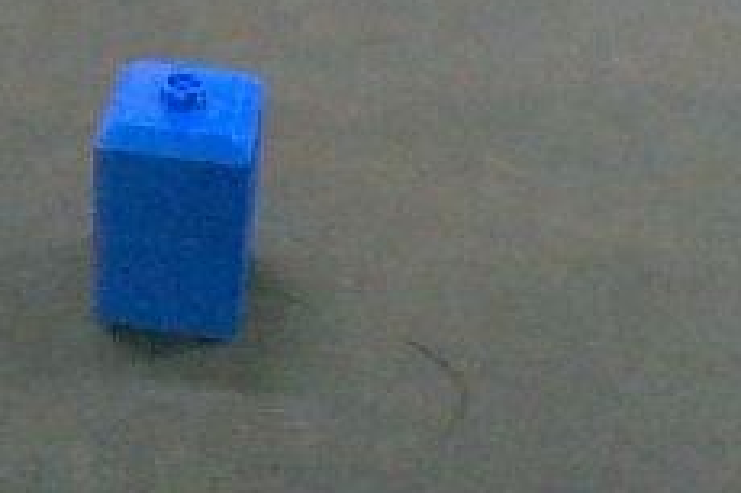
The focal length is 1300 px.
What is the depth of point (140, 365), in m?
0.39
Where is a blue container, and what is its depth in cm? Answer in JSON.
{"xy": [175, 146], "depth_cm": 36.9}
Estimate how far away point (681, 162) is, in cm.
49.7
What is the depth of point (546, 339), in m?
0.41
